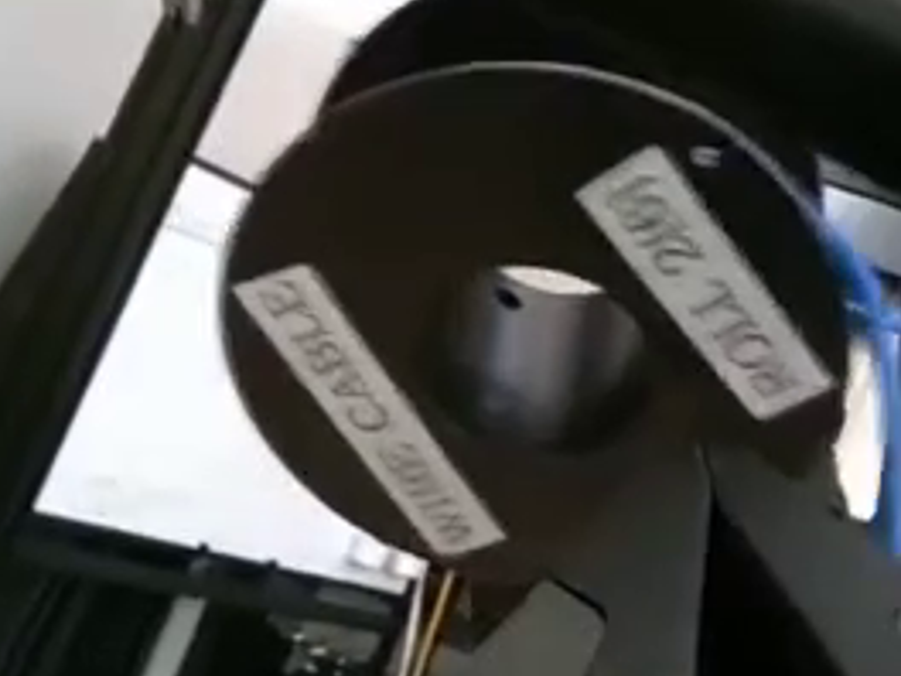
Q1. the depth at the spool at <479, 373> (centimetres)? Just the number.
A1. 12.9

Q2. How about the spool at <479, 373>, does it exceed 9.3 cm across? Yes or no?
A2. No.

